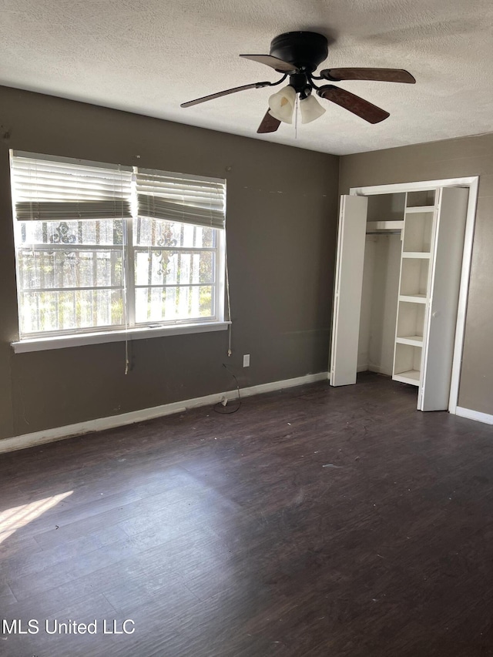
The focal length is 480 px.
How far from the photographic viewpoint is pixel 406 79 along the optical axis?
2.05 meters

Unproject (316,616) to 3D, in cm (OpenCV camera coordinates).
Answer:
(29, 119, 198)

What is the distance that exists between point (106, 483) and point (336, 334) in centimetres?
297

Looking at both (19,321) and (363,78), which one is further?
(19,321)

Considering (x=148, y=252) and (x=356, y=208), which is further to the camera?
(x=356, y=208)

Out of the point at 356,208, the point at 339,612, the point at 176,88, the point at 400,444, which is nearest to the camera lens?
the point at 339,612

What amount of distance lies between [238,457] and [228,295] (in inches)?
65.2

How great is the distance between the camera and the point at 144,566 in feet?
7.40

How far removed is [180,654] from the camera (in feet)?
5.82

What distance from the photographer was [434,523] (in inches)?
105

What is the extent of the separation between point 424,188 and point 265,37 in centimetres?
283

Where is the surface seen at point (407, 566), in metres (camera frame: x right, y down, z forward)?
(0.78, 1.14, 2.31)

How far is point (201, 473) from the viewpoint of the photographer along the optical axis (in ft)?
10.4

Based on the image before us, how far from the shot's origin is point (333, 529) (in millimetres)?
2600

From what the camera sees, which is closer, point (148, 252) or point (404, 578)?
point (404, 578)

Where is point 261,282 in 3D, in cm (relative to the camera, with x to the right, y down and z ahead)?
(15, -46, 479)

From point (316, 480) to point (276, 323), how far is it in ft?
7.01

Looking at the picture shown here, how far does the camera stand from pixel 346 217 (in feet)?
16.4

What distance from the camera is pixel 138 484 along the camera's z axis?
9.90 ft

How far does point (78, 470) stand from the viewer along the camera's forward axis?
318 centimetres

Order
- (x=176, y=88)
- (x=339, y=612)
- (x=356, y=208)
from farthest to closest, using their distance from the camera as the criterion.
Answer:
(x=356, y=208)
(x=176, y=88)
(x=339, y=612)

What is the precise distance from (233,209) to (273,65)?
236 centimetres

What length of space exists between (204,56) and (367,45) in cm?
84
